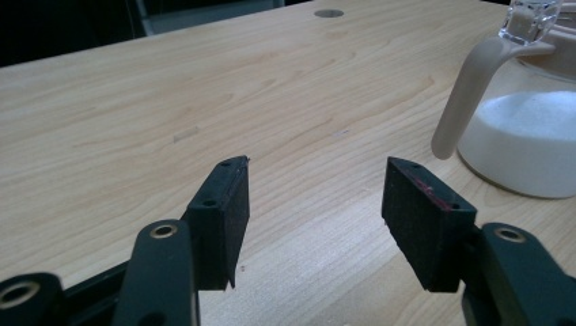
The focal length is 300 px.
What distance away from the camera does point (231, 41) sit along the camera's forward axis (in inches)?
15.90

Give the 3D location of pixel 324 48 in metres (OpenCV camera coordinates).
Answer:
(0.045, -0.146, 0.374)

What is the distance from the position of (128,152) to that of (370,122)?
195 mm

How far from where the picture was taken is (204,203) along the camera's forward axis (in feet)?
0.243

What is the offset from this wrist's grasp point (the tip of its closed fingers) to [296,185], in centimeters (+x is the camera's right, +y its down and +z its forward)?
(-0.4, 0.7, 8.2)

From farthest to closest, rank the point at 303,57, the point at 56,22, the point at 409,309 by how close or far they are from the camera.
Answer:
1. the point at 56,22
2. the point at 303,57
3. the point at 409,309

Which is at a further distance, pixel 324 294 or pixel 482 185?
pixel 482 185

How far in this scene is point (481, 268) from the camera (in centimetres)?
6.3

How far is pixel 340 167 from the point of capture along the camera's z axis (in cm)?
20.7

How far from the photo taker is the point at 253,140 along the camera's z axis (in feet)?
0.769

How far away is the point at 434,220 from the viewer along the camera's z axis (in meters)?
0.073

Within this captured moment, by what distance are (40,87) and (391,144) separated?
0.367 m

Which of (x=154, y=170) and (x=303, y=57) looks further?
(x=303, y=57)

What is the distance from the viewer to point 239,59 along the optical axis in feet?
1.173

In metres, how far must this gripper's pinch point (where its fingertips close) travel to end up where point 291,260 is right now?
0.061

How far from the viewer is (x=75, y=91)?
0.308 metres

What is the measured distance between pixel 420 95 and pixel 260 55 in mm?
195

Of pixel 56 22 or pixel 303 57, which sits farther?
pixel 56 22

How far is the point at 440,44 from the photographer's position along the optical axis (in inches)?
14.69

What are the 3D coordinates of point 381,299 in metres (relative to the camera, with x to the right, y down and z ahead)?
(0.044, 0.064, 0.138)

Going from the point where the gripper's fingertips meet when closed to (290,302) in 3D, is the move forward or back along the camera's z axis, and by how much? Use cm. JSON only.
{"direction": "forward", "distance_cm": 2.6}

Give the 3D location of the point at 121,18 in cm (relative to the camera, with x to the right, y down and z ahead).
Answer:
(-82.1, -71.5, 144.0)

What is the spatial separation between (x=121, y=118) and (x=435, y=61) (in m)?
0.334

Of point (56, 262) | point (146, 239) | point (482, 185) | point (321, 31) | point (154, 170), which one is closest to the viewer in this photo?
point (146, 239)

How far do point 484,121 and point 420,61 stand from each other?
6.99 inches

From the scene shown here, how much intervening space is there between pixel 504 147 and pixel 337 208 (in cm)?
10.6

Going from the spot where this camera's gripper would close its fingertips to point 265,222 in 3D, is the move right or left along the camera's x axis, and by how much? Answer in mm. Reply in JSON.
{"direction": "left", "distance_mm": 23}
